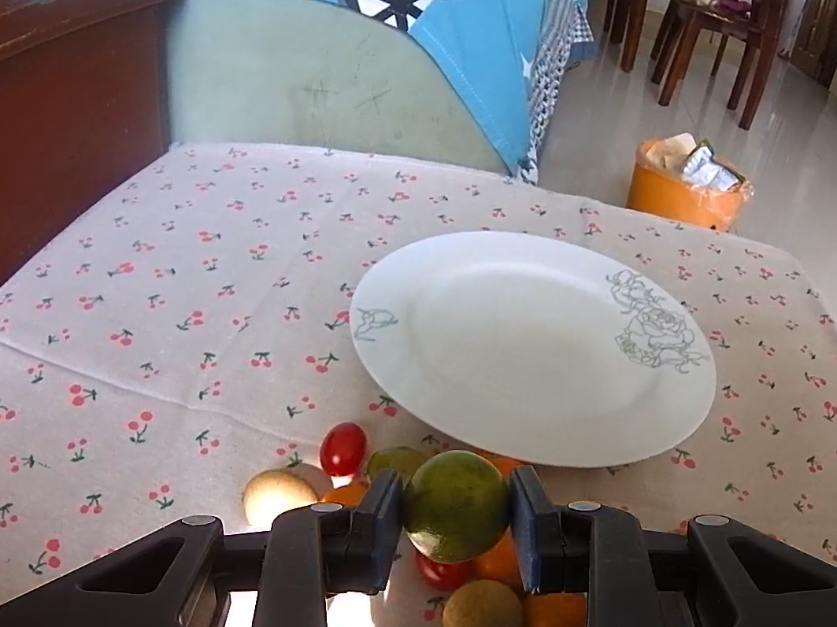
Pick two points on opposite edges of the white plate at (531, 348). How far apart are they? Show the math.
True size ≈ 20.2 cm
Edge pixels: (353, 298), (712, 398)
Apparent size = sqrt((712 - 353)^2 + (398 - 298)^2) = 373 px
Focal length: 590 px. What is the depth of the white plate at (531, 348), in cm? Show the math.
Distance from the camera = focal length * true size / apparent size = 590 * 20.2 / 373 = 32.0 cm
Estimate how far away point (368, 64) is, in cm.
43.5
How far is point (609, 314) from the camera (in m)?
0.36
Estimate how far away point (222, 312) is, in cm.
31.9
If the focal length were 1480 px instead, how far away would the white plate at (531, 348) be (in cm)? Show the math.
Distance from the camera = focal length * true size / apparent size = 1480 * 20.2 / 373 = 80.2 cm
